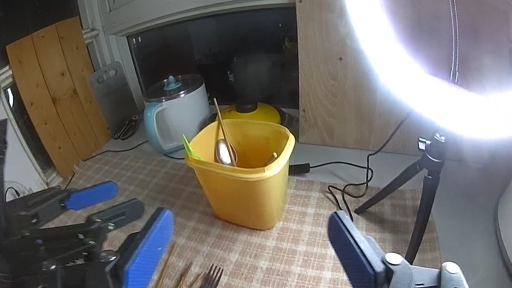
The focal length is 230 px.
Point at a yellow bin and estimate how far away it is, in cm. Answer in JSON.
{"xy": [247, 195], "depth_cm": 29.7}
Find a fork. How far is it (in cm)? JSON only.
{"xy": [210, 282], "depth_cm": 28.4}
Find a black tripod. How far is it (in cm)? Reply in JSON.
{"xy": [432, 159], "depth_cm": 19.9}
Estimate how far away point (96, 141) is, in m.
0.636
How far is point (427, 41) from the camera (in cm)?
15.7
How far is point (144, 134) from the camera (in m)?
0.679
